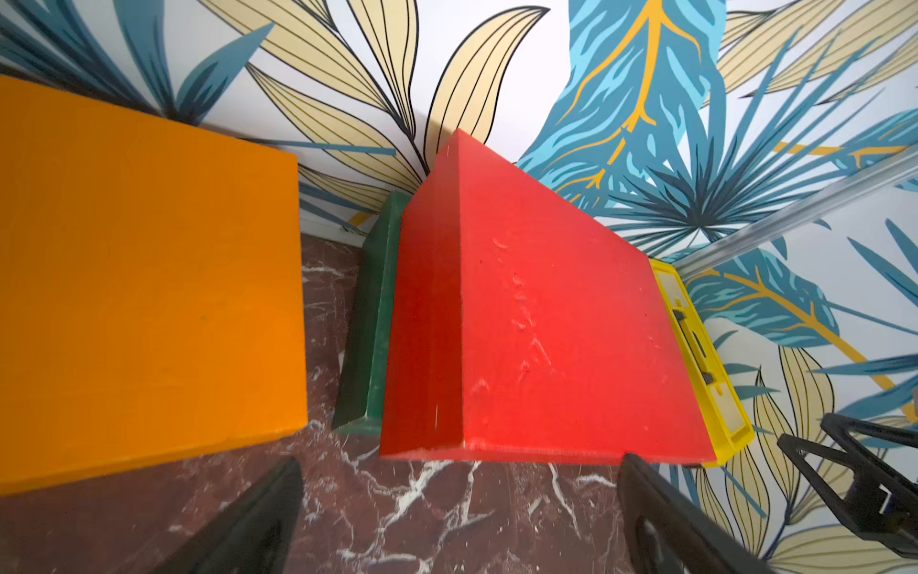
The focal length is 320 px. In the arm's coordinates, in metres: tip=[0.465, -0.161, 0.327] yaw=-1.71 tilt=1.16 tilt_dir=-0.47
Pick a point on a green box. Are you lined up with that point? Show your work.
Green box: pixel (361, 387)
Going straight down, the gripper lands at: (294, 492)
Offset right in the image ≈ 0.042 m
Offset up in the image ≈ 0.080 m
Image right, in the arm's axes = (cos(yaw), sin(yaw)) = (cos(-1.71), sin(-1.71)) = (-0.139, -0.990)
Image up, in the arm's axes = (-sin(yaw), cos(yaw)) = (0.990, -0.139)
Move = offset right × image right + offset up × image up = 0.042 × (-0.139, -0.990) + 0.080 × (0.990, -0.139) = (0.073, -0.053) m
New position = tip + move = (0.465, -0.161) + (0.073, -0.053) = (0.538, -0.214) m
Distance to move = √(0.073² + (-0.053)²) = 0.090 m
Lined up (within 0.02 m)? 0.090 ≥ 0.02, so no
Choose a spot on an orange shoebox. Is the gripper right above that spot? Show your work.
Orange shoebox: pixel (154, 341)
Going straight down, the gripper lands at: (294, 492)
Offset right in the image ≈ -0.109 m
Offset up in the image ≈ 0.078 m
Image right, in the arm's axes = (cos(yaw), sin(yaw)) = (cos(-1.71), sin(-1.71)) = (-0.139, -0.990)
Image up, in the arm's axes = (-sin(yaw), cos(yaw)) = (0.990, -0.139)
Move = offset right × image right + offset up × image up = -0.109 × (-0.139, -0.990) + 0.078 × (0.990, -0.139) = (0.092, 0.097) m
New position = tip + move = (0.465, -0.161) + (0.092, 0.097) = (0.557, -0.064) m
Distance to move = √(0.092² + 0.097²) = 0.134 m
Lined up (within 0.02 m)? 0.134 ≥ 0.02, so no
